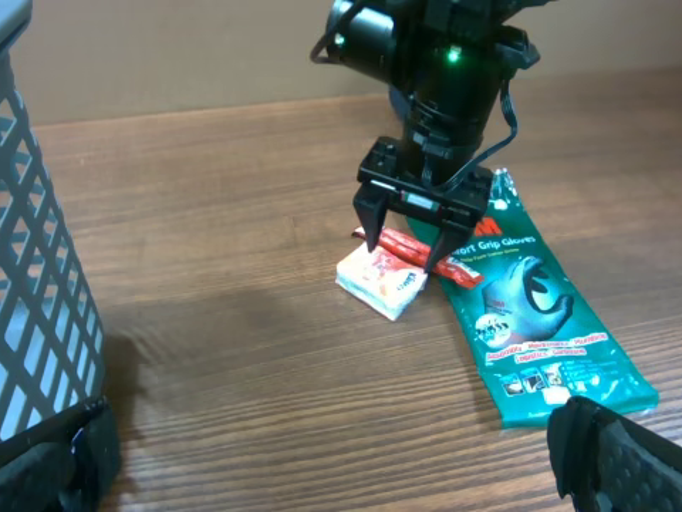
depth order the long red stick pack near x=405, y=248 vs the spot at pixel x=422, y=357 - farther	The long red stick pack near x=405, y=248.
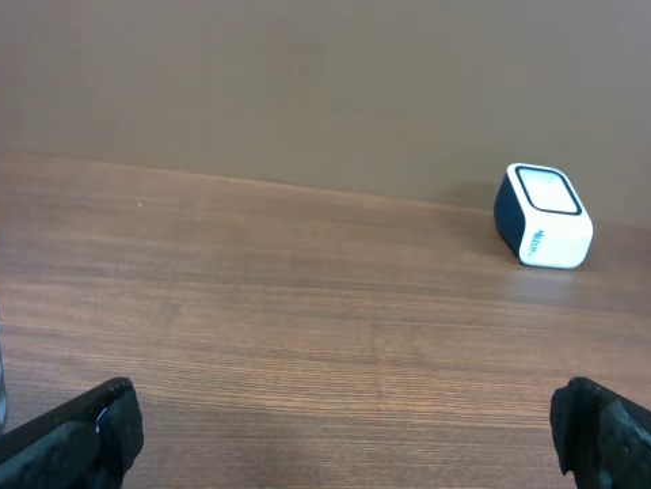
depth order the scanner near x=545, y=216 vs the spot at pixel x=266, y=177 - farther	The spot at pixel x=266, y=177.
